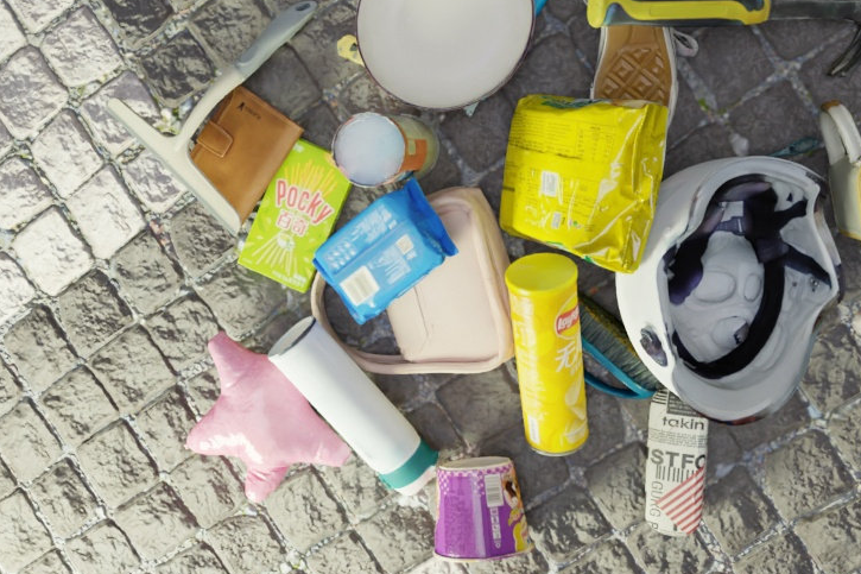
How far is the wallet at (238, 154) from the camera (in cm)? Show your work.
Edge pixels: (274, 107), (215, 189)
True span across the view ~ 11.2 cm
Span in the image = sqrt((274 - 215)**2 + (189 - 107)**2) = 101 px
Focal length ~ 1090 px
Distance from the camera = focal length * true span / span in the image = 1090 * 11.2 / 101 = 120.9 cm
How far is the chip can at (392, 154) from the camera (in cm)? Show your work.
Edge pixels: (331, 149), (439, 149)
True span across the view ~ 10.7 cm
Span in the image = 439 - 331 = 108 px
Distance from the camera = focal length * true span / span in the image = 1090 * 10.7 / 108 = 108.0 cm
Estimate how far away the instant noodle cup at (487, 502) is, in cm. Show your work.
Edge pixels: (482, 456), (482, 559)
True span across the view ~ 11.2 cm
Span in the image = 559 - 456 = 103 px
Distance from the camera = focal length * true span / span in the image = 1090 * 11.2 / 103 = 118.5 cm
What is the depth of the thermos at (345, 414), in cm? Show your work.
Edge pixels: (286, 331), (425, 484)
True span across the view ~ 22.7 cm
Span in the image = sqrt((425 - 286)**2 + (484 - 331)**2) = 207 px
Distance from the camera = focal length * true span / span in the image = 1090 * 22.7 / 207 = 119.5 cm
